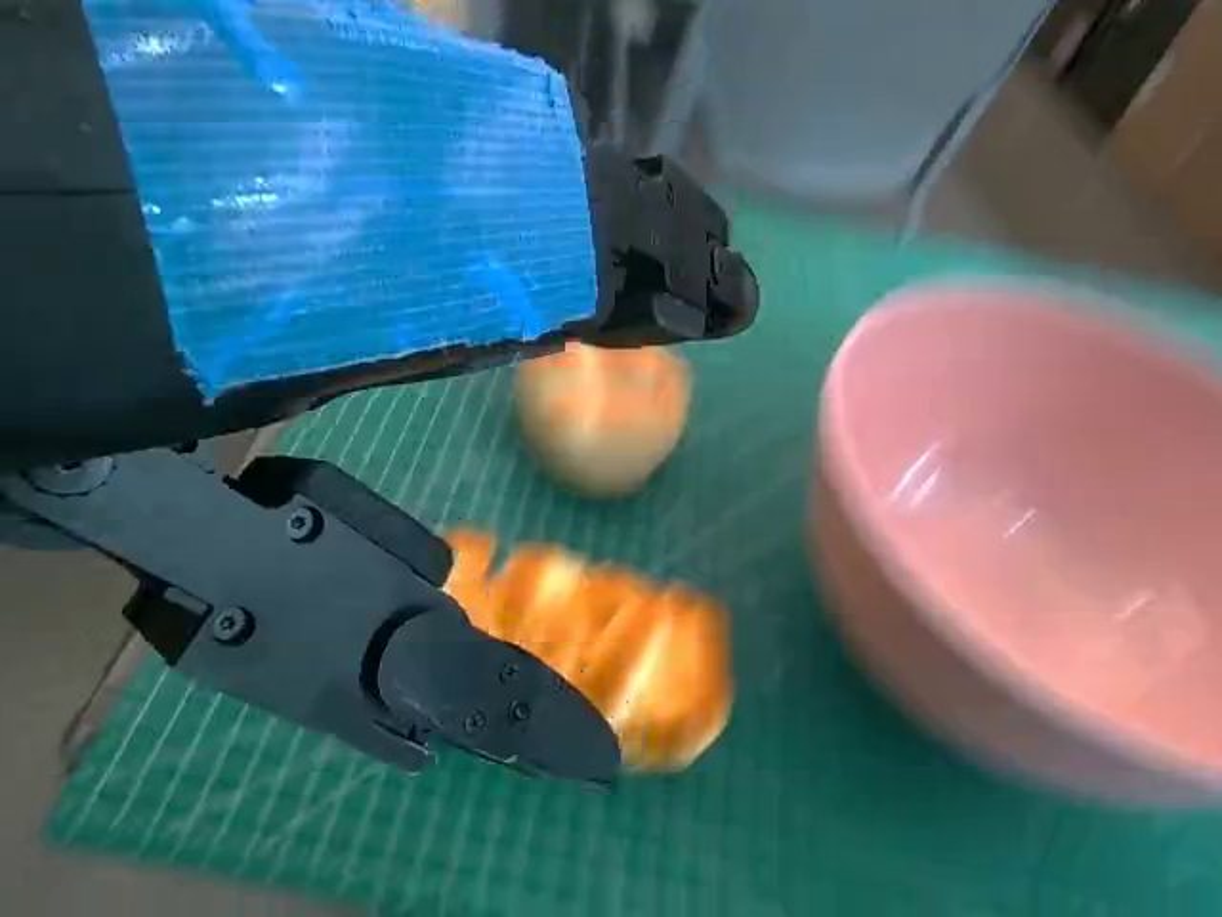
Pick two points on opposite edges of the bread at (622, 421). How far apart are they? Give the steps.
Real size ≈ 6.7 cm
Edge pixels: (520, 417), (684, 424)
Apparent size = sqrt((684 - 520)^2 + (424 - 417)^2) = 164 px
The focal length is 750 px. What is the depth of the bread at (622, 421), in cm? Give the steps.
Distance = focal length * real size / apparent size = 750 * 6.7 / 164 = 30.6 cm
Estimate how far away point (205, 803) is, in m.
0.217
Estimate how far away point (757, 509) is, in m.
0.325
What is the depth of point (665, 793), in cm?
24.1
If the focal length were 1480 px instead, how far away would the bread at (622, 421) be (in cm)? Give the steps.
Distance = focal length * real size / apparent size = 1480 * 6.7 / 164 = 60.5 cm
